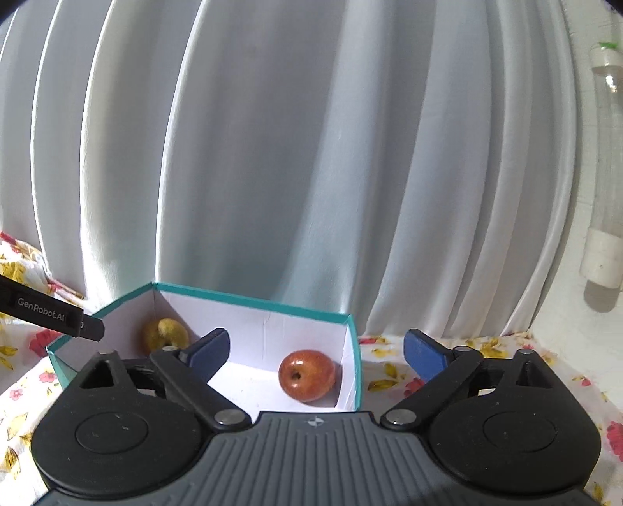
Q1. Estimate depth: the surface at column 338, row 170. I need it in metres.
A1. Estimated at 0.378 m.

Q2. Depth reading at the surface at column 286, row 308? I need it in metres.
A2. It's 0.347 m away.

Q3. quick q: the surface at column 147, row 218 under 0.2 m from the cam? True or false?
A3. False.

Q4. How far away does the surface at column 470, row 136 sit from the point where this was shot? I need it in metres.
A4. The surface at column 470, row 136 sits about 0.353 m away.

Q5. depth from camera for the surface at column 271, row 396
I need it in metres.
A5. 0.332 m or so.

